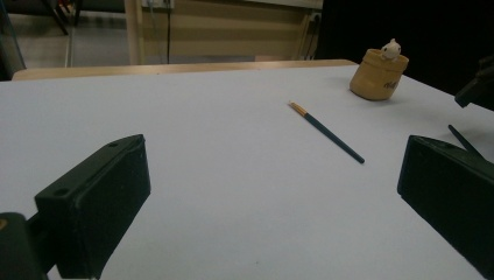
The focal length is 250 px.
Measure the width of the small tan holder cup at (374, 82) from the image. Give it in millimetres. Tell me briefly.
The small tan holder cup at (374, 82) measures 74 mm across.
